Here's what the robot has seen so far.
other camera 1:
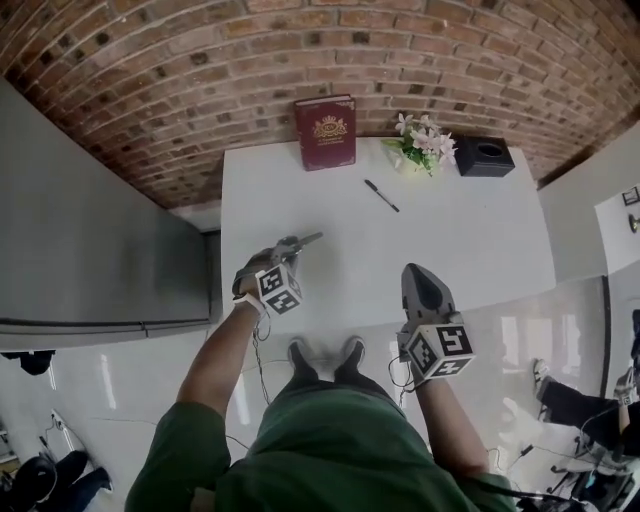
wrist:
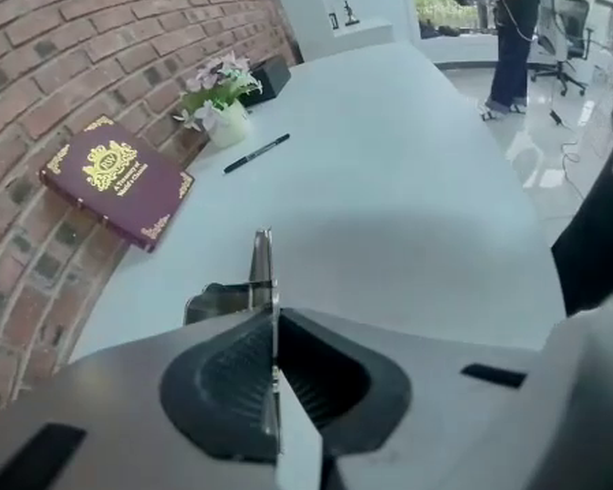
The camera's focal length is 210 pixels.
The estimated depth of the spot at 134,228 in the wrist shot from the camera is 24.4 cm.
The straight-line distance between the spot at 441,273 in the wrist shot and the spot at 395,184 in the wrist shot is 11.3 cm.
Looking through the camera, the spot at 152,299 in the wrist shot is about 23.6 cm away.
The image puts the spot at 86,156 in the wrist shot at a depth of 18.9 cm.
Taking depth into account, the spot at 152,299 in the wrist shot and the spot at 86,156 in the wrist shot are 24.8 cm apart.
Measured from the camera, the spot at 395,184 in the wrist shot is 23.0 cm away.
